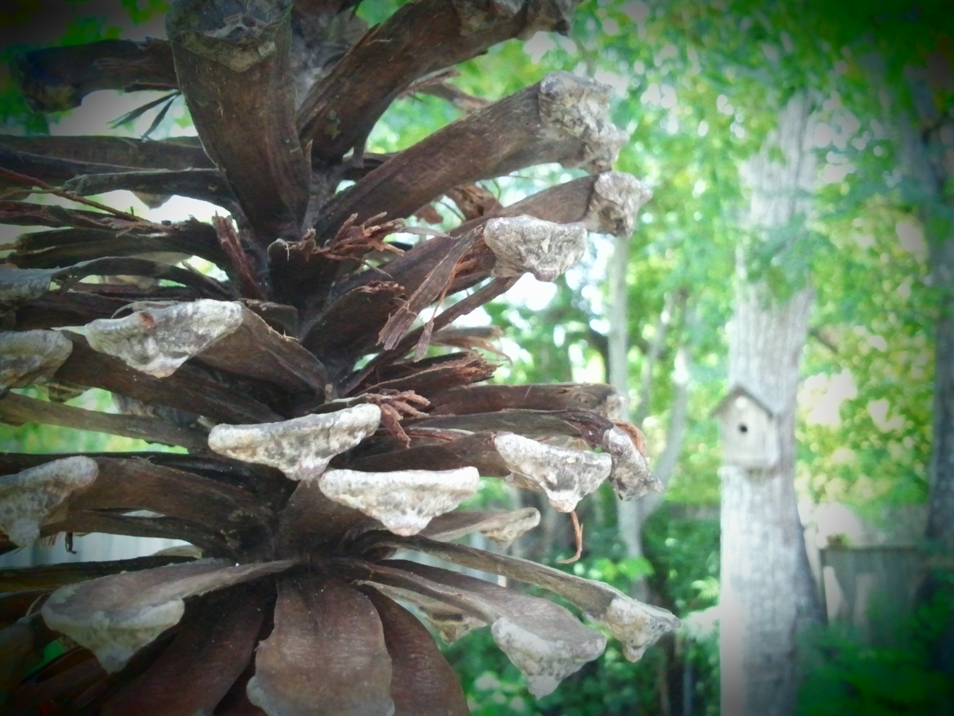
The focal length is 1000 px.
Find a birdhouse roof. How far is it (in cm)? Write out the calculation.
Pixel: (738, 393)
Edge pixels: (720, 400), (777, 411)
Size in pixels = √((777 − 720)² + (411 − 400)²) = 58 px
Real size ≈ 15.7 cm
Depth = focal length × real size ÷ size in pixels = 1000 × 15.7 ÷ 58 = 270.7 cm
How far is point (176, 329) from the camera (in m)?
1.072
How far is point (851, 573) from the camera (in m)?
3.217
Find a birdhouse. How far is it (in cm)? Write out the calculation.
Pixel: (747, 430)
Edge pixels: (732, 388), (763, 469)
Size in pixels = √((763 − 732)² + (469 − 388)²) = 87 px
Real size ≈ 24.2 cm
Depth = focal length × real size ÷ size in pixels = 1000 × 24.2 ÷ 87 = 278.2 cm
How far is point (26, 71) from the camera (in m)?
1.280
